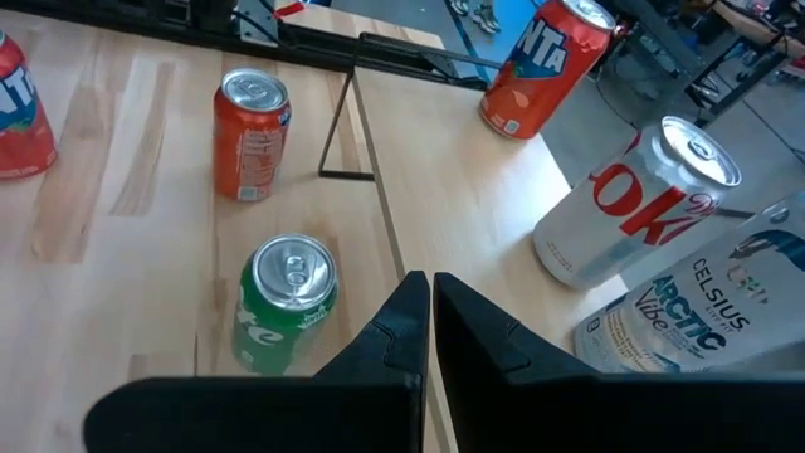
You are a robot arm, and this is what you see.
Which of the two, the shelf leg or the orange can, is further from the camera?
=> the shelf leg
How much jaw opening does the orange can require?
=> about 6.1 centimeters
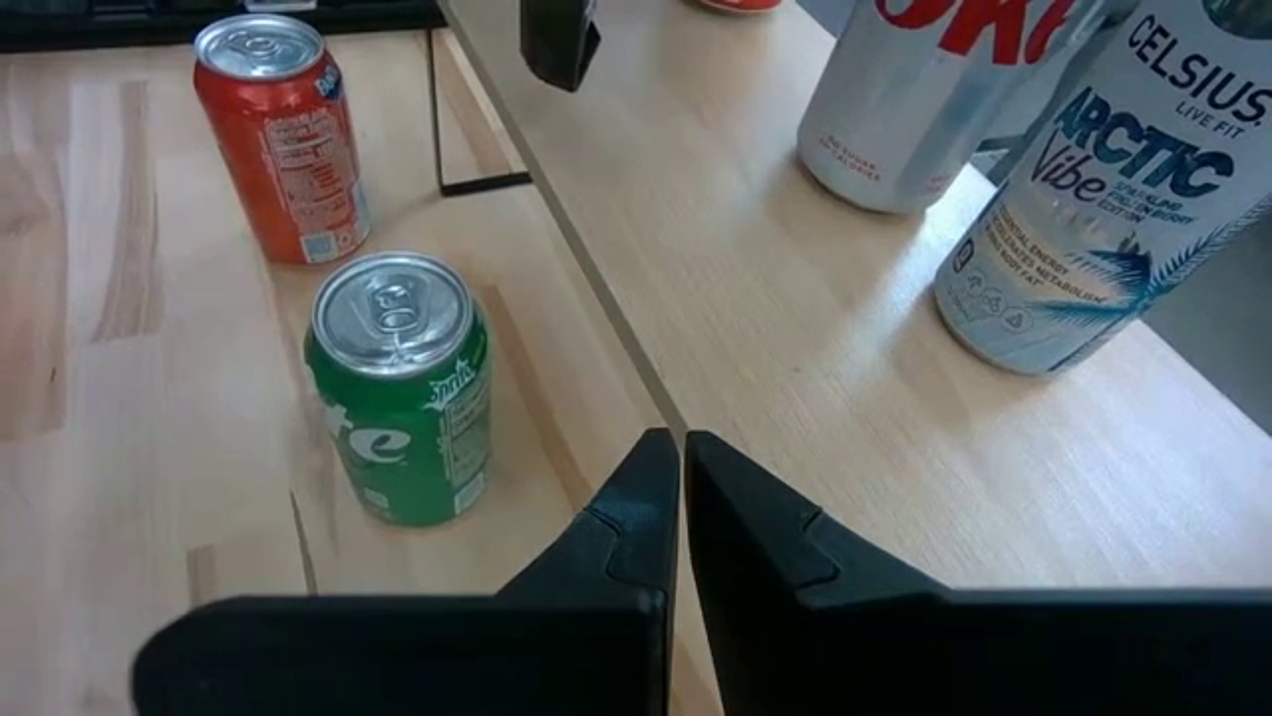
Which of the two, the green Sprite can near (398, 388) or the orange-red can near (283, 138), is further from the camera?
=> the orange-red can
How much jaw opening does the green Sprite can near (398, 388) require?
=> about 5.7 centimeters
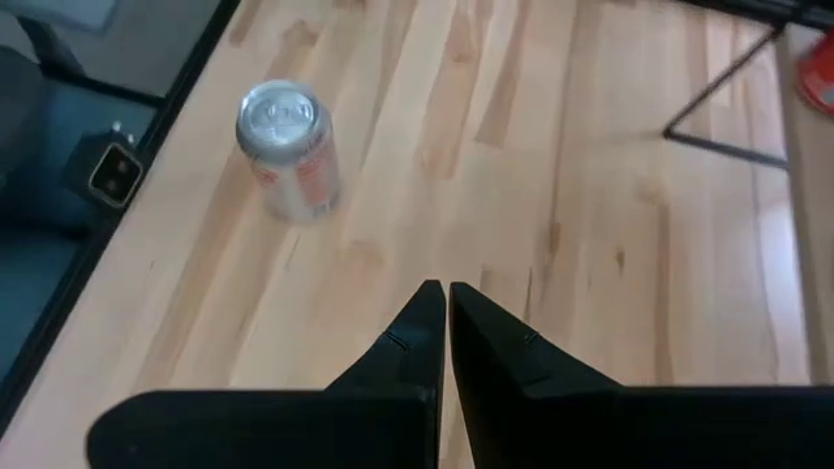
Which of the two, the silver Diet Coke can or the black shelf leg, is further from the camera?
=> the black shelf leg
How much jaw opening does the silver Diet Coke can require?
=> about 6.1 centimeters
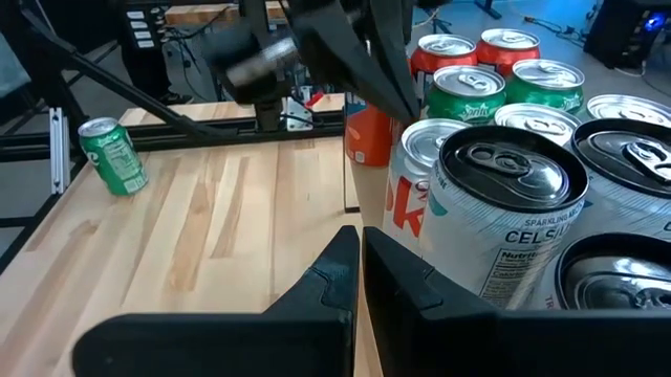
Which of the two, the silver cans or the green can, is further from the camera?
=> the green can
